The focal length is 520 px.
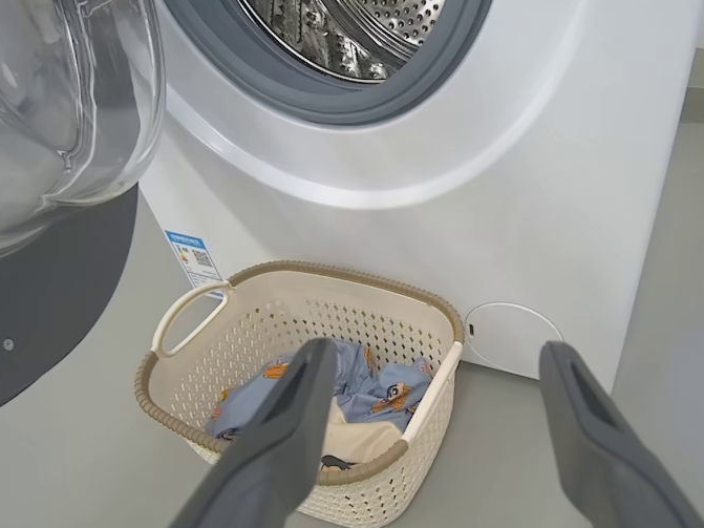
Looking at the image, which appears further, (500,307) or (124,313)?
(124,313)

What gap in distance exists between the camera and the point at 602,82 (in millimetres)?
312

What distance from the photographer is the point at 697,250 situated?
66.5 cm

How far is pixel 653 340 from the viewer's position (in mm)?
560

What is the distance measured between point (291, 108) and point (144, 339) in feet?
1.359

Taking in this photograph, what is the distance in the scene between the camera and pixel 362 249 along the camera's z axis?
0.535 m

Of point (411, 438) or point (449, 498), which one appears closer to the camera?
point (411, 438)

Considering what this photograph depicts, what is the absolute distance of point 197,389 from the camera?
21.76 inches

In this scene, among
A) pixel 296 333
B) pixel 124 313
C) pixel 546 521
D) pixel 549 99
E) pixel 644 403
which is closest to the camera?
pixel 549 99

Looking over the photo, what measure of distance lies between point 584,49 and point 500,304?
0.247m

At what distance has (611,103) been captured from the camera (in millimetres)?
317

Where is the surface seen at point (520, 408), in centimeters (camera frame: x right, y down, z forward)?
(17.7, 15.2, 52.9)

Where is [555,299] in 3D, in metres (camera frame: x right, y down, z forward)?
(0.180, 0.032, 0.444)

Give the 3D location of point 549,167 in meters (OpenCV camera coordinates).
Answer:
(0.144, -0.071, 0.369)

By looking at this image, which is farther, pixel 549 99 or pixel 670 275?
pixel 670 275

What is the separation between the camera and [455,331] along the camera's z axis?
0.455 m

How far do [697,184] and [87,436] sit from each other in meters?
0.934

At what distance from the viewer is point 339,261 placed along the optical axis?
56.4cm

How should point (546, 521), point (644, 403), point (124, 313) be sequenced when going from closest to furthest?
point (546, 521)
point (644, 403)
point (124, 313)

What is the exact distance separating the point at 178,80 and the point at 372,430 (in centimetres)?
37.5

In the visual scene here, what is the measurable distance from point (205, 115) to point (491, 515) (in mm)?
468

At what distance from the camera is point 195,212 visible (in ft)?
2.083

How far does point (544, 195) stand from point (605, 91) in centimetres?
9.3
